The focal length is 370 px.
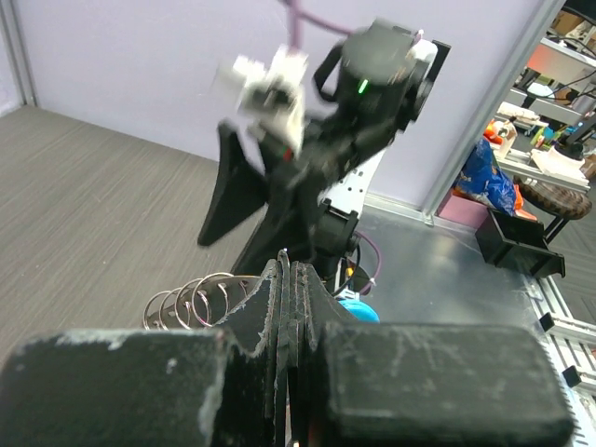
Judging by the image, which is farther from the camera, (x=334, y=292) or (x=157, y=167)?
(x=157, y=167)

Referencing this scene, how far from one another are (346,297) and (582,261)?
2697 mm

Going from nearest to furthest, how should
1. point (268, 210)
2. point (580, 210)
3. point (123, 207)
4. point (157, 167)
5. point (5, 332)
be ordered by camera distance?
1. point (268, 210)
2. point (5, 332)
3. point (123, 207)
4. point (157, 167)
5. point (580, 210)

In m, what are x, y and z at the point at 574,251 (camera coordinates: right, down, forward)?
(1.993, 0.191, 2.616)

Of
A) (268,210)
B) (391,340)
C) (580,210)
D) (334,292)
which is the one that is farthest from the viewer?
(580,210)

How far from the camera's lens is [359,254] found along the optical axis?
0.71 metres

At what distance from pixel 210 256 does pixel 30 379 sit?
62.8cm

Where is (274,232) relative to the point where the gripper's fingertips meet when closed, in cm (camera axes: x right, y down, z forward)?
(-1.6, -1.3, 14.1)

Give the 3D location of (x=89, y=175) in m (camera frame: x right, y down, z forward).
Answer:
(-0.419, -0.100, 0.727)

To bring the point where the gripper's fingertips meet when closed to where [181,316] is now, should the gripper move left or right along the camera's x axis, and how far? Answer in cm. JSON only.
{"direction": "left", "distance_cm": 17.6}

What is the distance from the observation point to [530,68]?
809 mm

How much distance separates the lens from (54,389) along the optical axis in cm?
3.1

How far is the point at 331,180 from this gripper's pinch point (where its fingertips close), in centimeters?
17.1

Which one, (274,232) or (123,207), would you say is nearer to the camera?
(274,232)

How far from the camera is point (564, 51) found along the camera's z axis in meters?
0.75

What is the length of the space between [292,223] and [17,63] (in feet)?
2.92

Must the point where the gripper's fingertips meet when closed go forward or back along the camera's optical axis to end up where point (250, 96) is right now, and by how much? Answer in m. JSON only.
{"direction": "forward", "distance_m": 0.093}

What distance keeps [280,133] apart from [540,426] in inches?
10.29

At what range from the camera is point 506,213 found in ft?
2.79

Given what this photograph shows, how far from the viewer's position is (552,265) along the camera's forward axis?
0.79 m

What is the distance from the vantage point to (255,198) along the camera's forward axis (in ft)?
1.21

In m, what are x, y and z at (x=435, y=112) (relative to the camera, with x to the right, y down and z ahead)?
(0.289, -0.240, 0.770)

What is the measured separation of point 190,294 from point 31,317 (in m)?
0.21

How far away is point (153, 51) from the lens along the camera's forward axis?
770mm

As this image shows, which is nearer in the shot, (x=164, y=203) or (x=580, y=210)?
(x=164, y=203)

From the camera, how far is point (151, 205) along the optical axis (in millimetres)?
704

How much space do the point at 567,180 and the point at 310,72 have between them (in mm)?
1003
